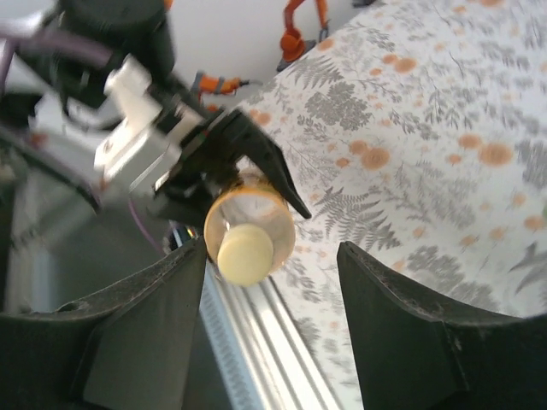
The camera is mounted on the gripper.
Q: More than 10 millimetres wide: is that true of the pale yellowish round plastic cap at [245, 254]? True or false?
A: True
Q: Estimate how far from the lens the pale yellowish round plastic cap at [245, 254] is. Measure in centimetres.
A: 18.0 centimetres
